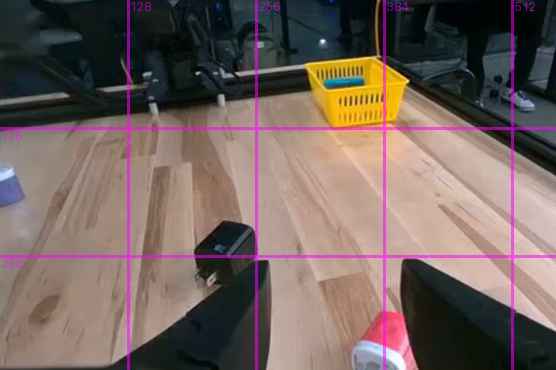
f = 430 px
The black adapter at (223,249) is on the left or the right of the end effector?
left

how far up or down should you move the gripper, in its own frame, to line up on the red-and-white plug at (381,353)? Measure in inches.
3.7 down

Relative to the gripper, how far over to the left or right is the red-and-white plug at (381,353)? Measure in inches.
1.2 to the right

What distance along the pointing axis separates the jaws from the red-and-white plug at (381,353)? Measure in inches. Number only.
3.3

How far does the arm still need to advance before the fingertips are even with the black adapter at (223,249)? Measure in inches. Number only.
7.2

